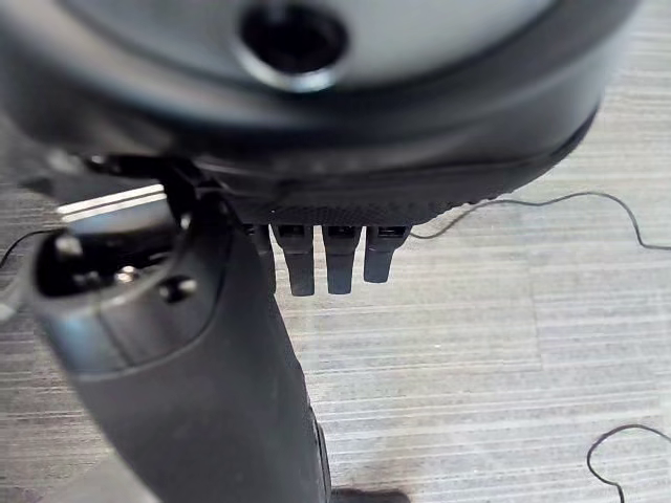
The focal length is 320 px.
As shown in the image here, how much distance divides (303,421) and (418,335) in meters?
0.509

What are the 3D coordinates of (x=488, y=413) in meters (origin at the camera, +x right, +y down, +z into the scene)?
(0.272, 0.268, 0.562)

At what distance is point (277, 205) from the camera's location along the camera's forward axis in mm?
83

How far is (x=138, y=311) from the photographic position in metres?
0.054

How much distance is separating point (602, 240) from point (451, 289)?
1.123 ft

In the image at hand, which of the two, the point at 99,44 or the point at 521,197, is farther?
the point at 521,197

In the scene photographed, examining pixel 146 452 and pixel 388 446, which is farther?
pixel 388 446

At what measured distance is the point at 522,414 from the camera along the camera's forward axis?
57.0 cm

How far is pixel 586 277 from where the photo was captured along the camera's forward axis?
63.2 centimetres

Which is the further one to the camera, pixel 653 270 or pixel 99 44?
pixel 653 270

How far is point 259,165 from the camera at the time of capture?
63mm

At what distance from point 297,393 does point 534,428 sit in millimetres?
658

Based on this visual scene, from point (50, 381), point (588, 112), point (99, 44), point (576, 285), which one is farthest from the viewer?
point (576, 285)

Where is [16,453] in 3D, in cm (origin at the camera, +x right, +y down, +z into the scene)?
(-51.4, 30.9, 49.8)

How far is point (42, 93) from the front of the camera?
51mm

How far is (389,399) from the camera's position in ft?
1.758

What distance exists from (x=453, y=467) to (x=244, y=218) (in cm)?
60.9

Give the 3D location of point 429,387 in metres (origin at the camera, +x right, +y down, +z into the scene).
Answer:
(0.165, 0.218, 0.552)

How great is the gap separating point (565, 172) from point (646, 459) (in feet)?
1.862

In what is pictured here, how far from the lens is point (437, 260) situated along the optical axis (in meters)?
0.605

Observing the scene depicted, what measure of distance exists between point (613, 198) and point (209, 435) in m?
0.866

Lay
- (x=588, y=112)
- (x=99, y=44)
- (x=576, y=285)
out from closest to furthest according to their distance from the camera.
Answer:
(x=99, y=44) < (x=588, y=112) < (x=576, y=285)

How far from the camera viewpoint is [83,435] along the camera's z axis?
0.506 meters
